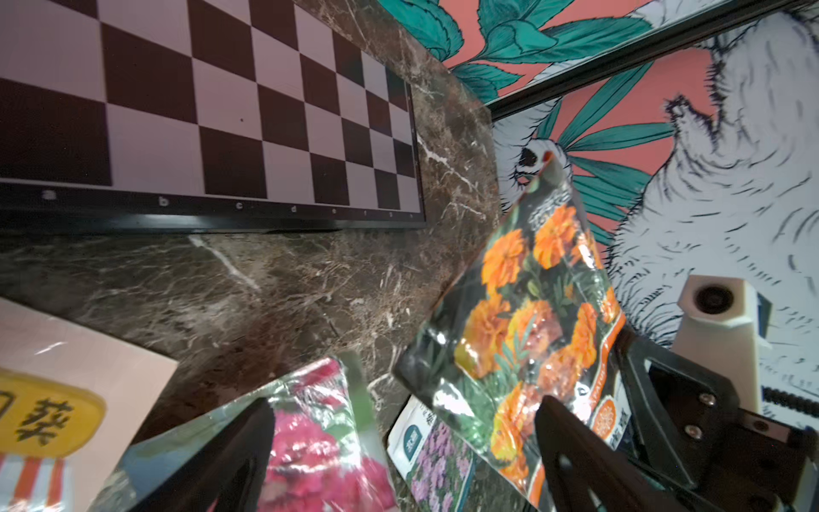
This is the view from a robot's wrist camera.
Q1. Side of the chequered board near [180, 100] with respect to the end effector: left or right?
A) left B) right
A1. A

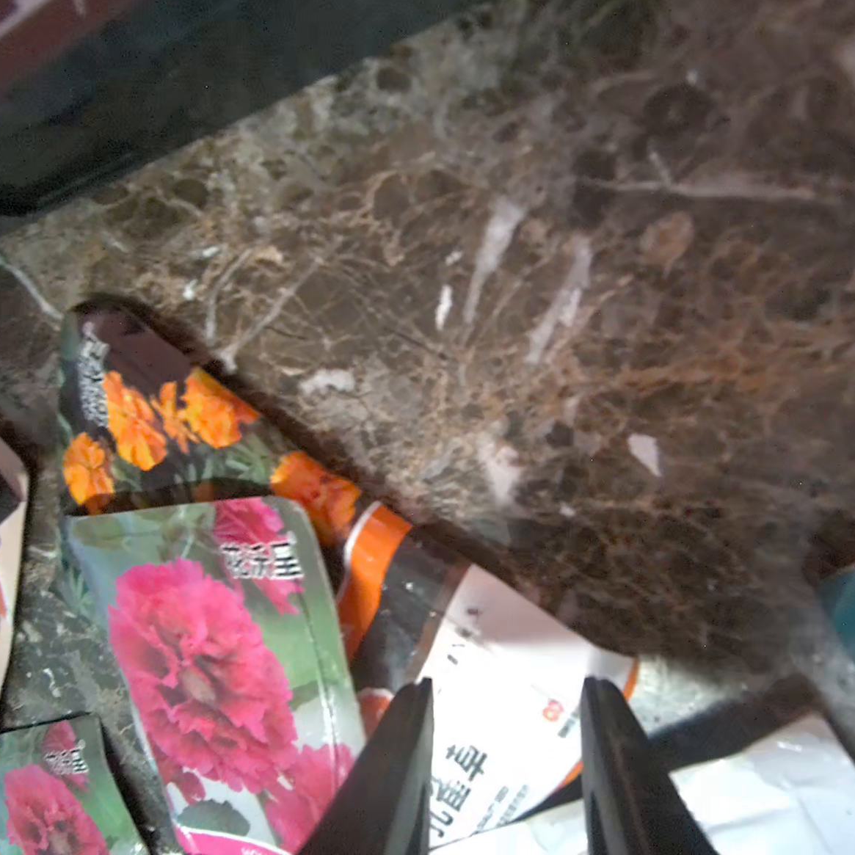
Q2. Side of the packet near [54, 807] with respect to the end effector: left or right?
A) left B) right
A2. A

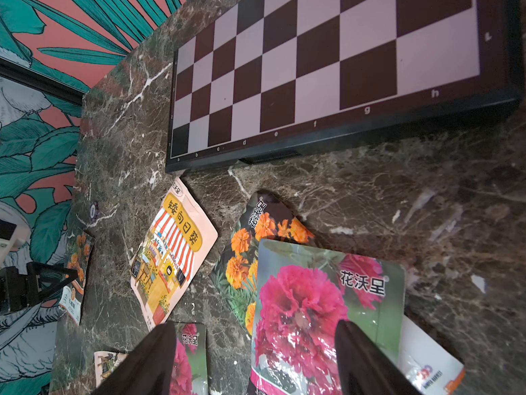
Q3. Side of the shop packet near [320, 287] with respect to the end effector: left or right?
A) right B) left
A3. A

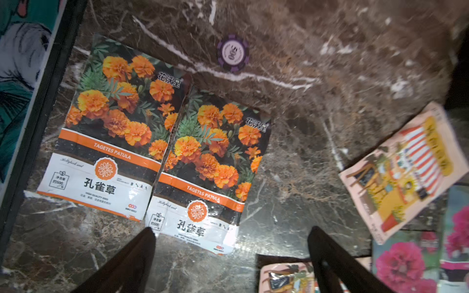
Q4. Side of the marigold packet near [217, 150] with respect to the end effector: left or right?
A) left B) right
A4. A

